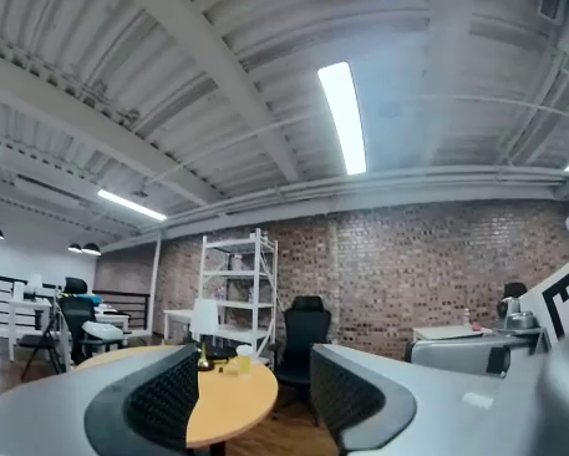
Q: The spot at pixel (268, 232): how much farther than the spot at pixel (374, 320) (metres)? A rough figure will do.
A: 0.9 m.
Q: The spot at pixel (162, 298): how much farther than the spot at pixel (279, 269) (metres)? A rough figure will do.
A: 0.7 m.
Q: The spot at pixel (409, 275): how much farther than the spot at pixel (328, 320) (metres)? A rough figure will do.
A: 0.3 m.
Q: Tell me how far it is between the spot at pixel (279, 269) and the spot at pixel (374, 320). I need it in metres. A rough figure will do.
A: 1.5 m.
